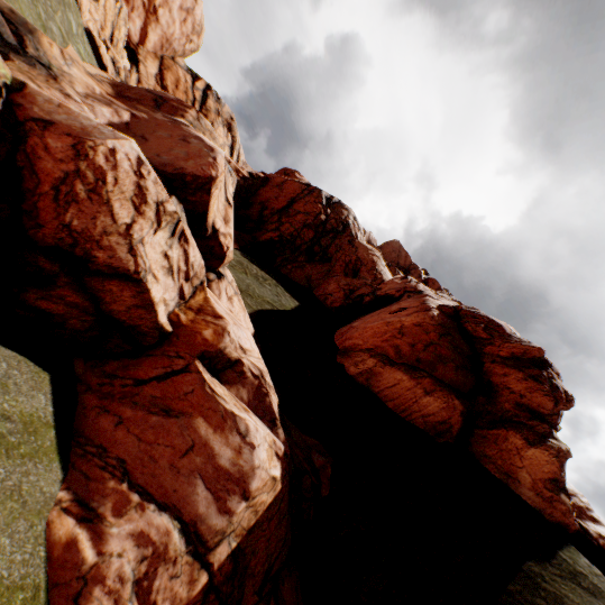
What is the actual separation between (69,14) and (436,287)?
63868mm

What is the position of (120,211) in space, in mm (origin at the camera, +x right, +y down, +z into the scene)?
(-4643, -2329, 9339)

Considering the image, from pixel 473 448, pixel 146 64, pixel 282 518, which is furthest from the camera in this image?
pixel 146 64

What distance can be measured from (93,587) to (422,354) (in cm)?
1731

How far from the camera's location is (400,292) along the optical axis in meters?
27.5

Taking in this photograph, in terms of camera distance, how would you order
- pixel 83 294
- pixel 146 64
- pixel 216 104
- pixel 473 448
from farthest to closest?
pixel 216 104 → pixel 146 64 → pixel 473 448 → pixel 83 294

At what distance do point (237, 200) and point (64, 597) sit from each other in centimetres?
3382

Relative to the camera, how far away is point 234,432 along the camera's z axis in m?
9.66

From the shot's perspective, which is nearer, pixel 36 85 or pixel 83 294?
pixel 83 294

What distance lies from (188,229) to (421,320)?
1412 centimetres

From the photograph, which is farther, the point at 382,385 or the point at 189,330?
the point at 382,385

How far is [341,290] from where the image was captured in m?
32.2

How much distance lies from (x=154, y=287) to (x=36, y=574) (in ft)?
21.3

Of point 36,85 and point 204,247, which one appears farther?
point 204,247

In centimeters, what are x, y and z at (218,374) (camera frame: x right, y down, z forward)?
(-258, 223, 1117)

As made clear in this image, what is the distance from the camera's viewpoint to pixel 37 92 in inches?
353

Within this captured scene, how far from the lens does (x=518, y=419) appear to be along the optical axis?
1825 centimetres

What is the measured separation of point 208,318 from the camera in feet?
39.4

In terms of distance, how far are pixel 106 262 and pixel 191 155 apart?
212 inches

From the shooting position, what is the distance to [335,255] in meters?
36.6

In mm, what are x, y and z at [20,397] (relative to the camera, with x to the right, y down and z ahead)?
(-5955, 2027, 7714)

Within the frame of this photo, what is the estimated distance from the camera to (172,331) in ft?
35.0

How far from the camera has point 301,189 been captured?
127 feet
